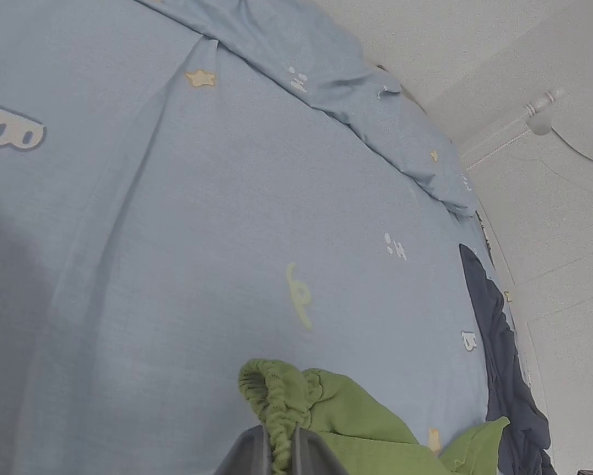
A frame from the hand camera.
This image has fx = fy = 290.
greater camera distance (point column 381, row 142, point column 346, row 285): point column 381, row 142
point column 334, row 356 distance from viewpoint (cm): 20.6
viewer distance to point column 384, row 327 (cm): 26.8
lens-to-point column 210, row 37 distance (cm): 33.4
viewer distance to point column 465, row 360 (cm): 37.9
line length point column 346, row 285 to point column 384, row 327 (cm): 6.1
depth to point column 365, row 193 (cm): 38.8
